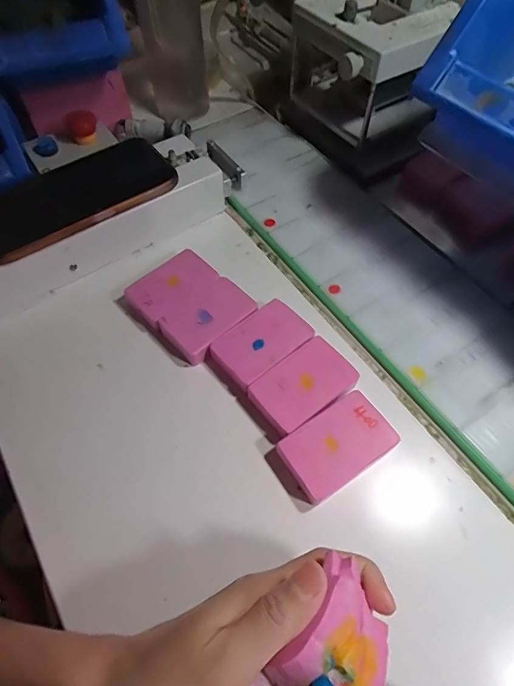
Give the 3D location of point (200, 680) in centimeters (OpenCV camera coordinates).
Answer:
(-2.1, 12.6, 15.9)

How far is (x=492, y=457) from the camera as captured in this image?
28.1cm

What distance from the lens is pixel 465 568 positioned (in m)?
0.644

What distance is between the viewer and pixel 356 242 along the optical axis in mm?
390

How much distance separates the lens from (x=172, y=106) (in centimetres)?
50.7

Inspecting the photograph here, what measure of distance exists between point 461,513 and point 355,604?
567mm

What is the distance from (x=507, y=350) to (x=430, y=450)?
1.277 feet

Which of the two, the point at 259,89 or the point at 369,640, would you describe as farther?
the point at 259,89

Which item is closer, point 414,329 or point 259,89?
point 414,329

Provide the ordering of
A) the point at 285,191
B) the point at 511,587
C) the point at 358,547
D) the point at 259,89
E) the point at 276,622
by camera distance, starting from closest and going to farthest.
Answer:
the point at 276,622 < the point at 285,191 < the point at 259,89 < the point at 511,587 < the point at 358,547

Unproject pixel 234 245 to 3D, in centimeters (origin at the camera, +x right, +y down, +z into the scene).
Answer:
(-2.0, -9.0, 39.0)

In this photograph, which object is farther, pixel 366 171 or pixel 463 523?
pixel 463 523

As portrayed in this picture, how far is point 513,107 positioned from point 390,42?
0.169 m

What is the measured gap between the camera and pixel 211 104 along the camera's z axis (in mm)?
527

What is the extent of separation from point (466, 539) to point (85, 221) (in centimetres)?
68.2

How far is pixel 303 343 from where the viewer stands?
1.040ft

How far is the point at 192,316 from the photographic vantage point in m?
0.329

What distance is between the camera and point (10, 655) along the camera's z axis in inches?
7.57

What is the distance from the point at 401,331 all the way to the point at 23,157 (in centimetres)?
37.7

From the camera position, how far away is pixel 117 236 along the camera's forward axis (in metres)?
0.364

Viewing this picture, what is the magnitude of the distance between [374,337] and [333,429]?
0.295ft

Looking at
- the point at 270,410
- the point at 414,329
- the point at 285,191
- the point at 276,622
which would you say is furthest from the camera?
the point at 285,191

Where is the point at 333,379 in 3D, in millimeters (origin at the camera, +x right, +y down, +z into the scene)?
(54, 26, 303)
